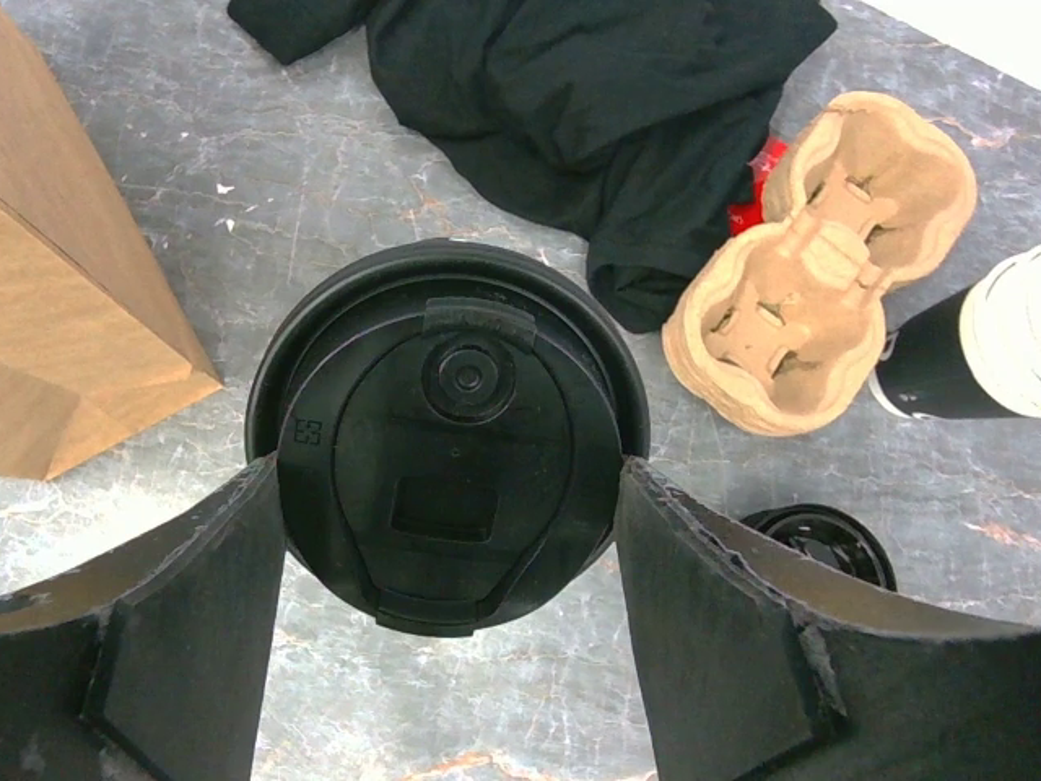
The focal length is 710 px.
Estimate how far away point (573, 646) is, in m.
0.424
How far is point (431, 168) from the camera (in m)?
0.469
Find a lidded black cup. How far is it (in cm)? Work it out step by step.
Location: (449, 423)
Endpoints: (373, 255), (531, 613)
Size in the image = √((531 - 373)² + (613 - 255)²) = 391 px
Real size ≈ 8.3 cm
Distance from the camera = focal length × real size / size in the image = 710 × 8.3 / 391 = 15.1 cm
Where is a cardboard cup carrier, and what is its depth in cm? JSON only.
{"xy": [815, 269], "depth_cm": 39.9}
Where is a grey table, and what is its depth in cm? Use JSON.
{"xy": [264, 181], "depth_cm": 45.9}
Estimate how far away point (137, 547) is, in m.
0.096
